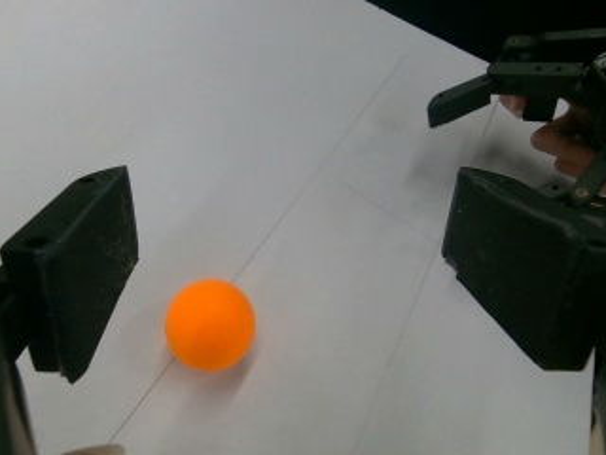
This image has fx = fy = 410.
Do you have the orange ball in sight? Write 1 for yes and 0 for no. 1
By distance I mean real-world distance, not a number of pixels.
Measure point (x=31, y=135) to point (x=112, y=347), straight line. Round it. 0.14 meters
